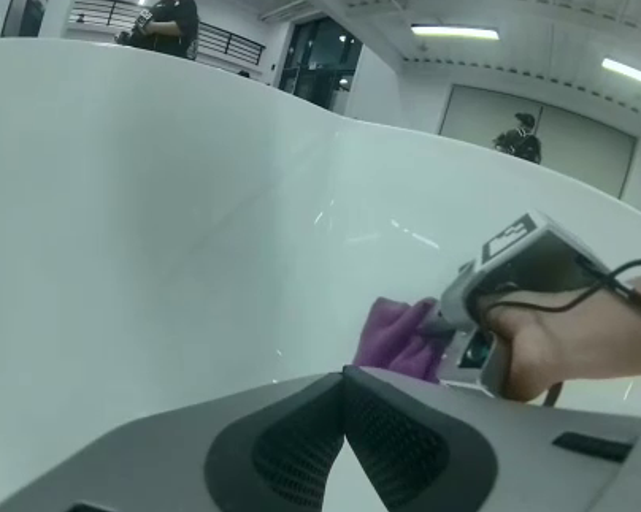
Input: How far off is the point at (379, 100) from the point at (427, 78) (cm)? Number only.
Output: 102.2
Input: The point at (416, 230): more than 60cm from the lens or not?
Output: No
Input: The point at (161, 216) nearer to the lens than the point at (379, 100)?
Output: Yes
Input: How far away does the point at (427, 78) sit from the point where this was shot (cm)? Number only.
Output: 354.4
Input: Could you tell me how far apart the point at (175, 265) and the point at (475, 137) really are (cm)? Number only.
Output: 459.8
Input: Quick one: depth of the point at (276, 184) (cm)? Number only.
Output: 34.9
